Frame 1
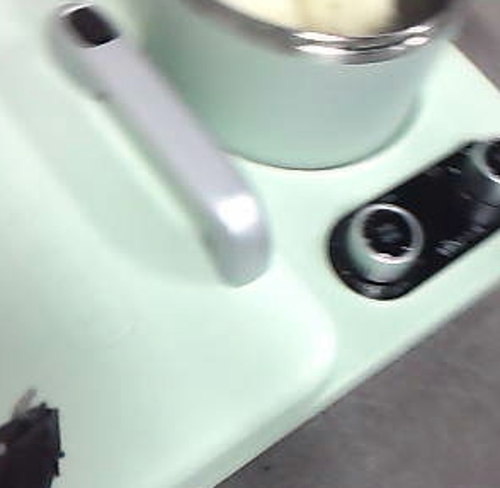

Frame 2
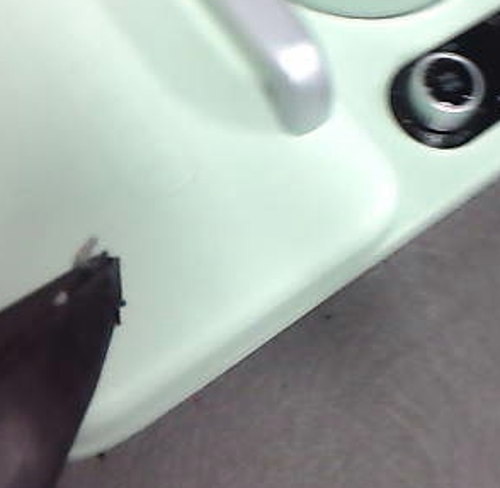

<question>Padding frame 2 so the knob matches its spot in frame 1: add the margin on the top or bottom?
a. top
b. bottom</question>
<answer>a.</answer>
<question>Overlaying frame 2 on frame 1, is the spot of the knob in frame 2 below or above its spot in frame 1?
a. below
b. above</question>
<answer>b.</answer>
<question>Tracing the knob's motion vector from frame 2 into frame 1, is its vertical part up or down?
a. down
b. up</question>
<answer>a.</answer>
